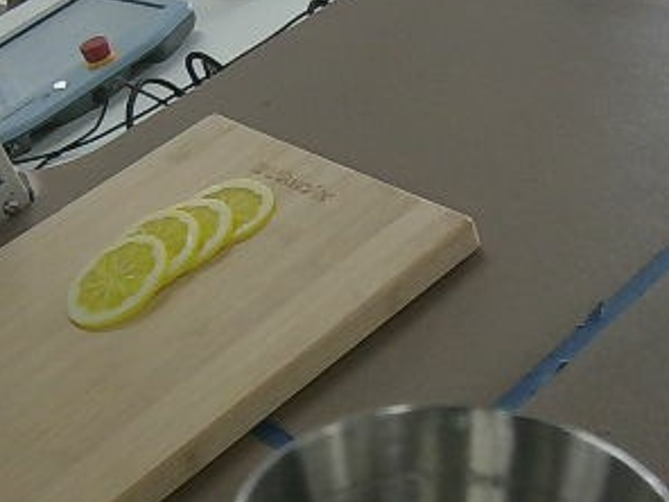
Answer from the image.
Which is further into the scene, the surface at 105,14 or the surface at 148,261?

the surface at 105,14

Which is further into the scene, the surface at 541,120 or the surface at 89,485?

the surface at 541,120

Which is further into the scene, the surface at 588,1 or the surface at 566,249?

the surface at 588,1

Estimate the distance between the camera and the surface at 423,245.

49.9 cm

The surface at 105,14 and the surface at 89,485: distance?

82.1 cm

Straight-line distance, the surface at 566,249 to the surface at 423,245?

6.7 cm

